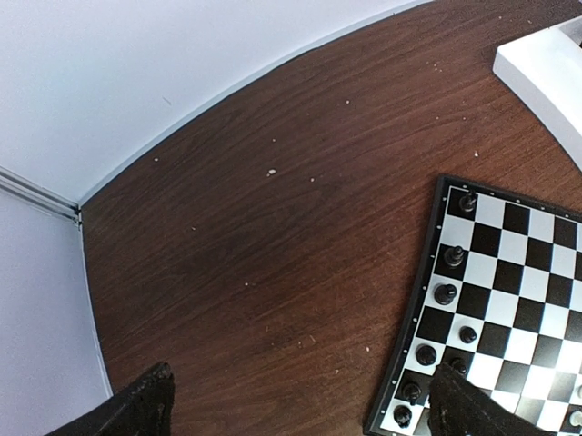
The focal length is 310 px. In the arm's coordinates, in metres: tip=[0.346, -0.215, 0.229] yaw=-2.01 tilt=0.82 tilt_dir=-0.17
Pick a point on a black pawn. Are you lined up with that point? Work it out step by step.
Black pawn: pixel (446, 292)
Going straight down, the gripper lands at: (359, 352)
Gap right in the image ≈ 0.087 m
Gap up in the image ≈ 0.052 m
Image right, in the arm's axes = (cos(yaw), sin(yaw)) = (cos(-2.01), sin(-2.01)) = (-0.425, -0.905)
Image up, in the arm's axes = (-sin(yaw), cos(yaw)) = (0.905, -0.425)
Move = gap right * image right + gap up * image up = 0.087 * (-0.425, -0.905) + 0.052 * (0.905, -0.425) = (0.010, -0.101) m
Target = tip + move = (0.346, -0.215) + (0.010, -0.101) = (0.356, -0.316) m
Length of the move = sqrt(0.010^2 + (-0.101)^2) = 0.101 m
Lined up (within 0.02 m)? 0.101 >= 0.02, so no
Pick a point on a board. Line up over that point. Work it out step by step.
Board: pixel (516, 279)
Going straight down, the gripper lands at: (359, 352)
Gap right in the image ≈ 0.164 m
Gap up in the image ≈ 0.057 m
Image right, in the arm's axes = (cos(yaw), sin(yaw)) = (cos(-2.01), sin(-2.01)) = (-0.425, -0.905)
Image up, in the arm's axes = (-sin(yaw), cos(yaw)) = (0.905, -0.425)
Move = gap right * image right + gap up * image up = 0.164 * (-0.425, -0.905) + 0.057 * (0.905, -0.425) = (-0.018, -0.173) m
Target = tip + move = (0.346, -0.215) + (-0.018, -0.173) = (0.328, -0.388) m
Length of the move = sqrt((-0.018)^2 + (-0.173)^2) = 0.174 m
Already lined up (within 0.02 m)? 0.174 >= 0.02, so no
